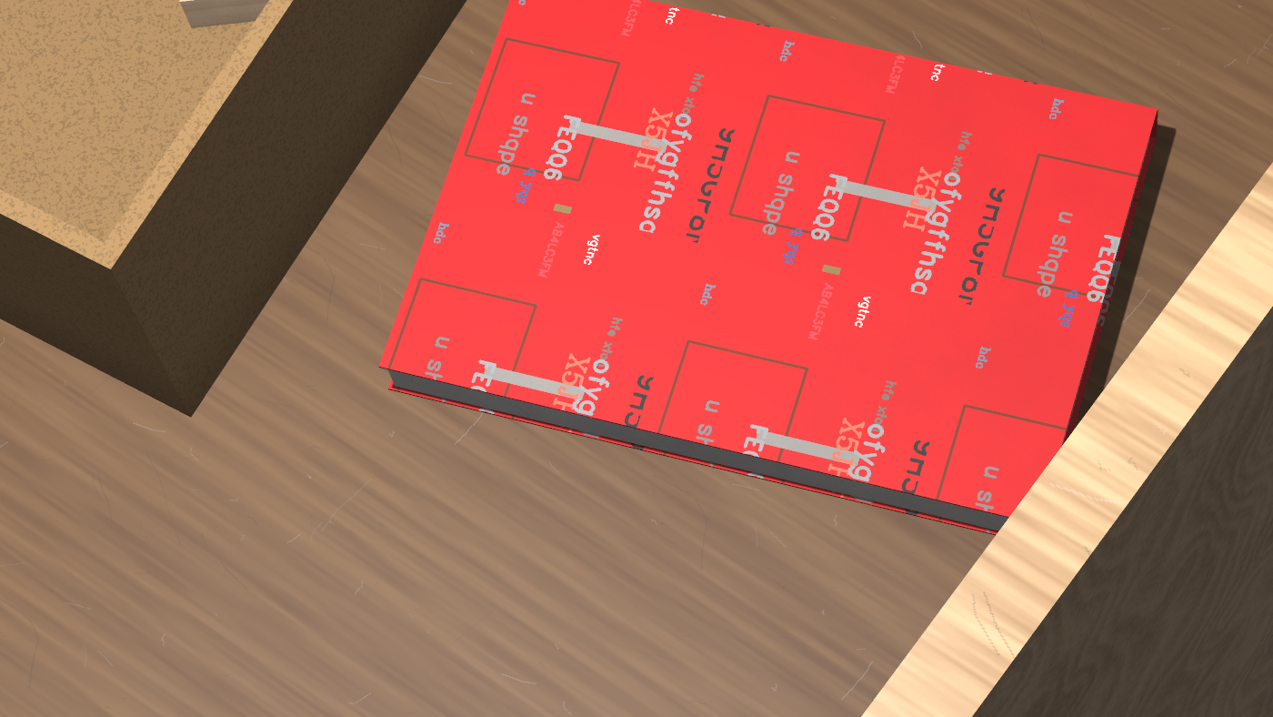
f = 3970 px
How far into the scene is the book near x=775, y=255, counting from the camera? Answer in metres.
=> Roughly 1.37 m from the viewpoint.
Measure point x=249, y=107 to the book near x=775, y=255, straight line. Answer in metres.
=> Estimated: 0.19 m.
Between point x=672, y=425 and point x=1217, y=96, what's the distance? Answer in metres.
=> Estimated: 0.23 m.
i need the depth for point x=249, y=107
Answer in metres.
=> Depth: 1.32 m.
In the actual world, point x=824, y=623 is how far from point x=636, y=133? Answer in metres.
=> It comes to 0.19 m.
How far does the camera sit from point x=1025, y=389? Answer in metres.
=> Depth: 1.34 m.
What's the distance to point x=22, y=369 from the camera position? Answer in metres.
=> Around 1.41 m.
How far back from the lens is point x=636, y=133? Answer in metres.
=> 1.39 m from the camera.
